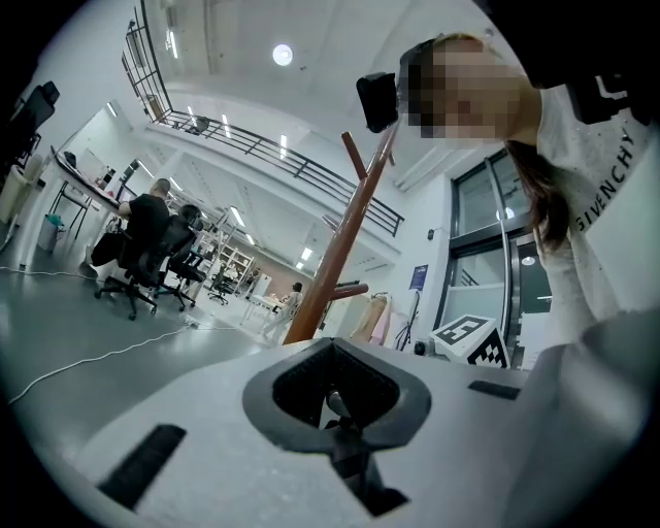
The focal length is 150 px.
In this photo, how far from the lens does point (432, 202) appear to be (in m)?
2.83

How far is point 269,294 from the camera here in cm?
558.9

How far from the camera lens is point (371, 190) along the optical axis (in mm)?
249

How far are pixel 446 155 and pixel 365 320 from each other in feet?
12.67

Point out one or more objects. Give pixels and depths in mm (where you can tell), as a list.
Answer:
- person (145, 222)
- rack (344, 237): 218 mm

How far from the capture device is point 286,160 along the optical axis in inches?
124.19

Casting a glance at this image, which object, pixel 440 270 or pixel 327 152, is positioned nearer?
pixel 440 270

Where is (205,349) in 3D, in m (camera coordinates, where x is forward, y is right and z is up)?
(1.203, -1.268, -0.873)

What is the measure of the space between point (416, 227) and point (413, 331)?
84.05 inches

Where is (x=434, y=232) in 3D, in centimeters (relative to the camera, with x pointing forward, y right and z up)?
(246.2, 185.1, 54.7)

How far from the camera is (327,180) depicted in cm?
333.0

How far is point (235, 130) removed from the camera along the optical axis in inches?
112.90

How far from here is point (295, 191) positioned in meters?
2.78

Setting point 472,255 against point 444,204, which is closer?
point 472,255

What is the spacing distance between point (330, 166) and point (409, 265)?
292.1 cm

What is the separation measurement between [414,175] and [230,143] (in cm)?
456.7

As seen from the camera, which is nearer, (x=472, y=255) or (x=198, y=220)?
(x=198, y=220)

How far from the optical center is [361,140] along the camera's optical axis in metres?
3.43
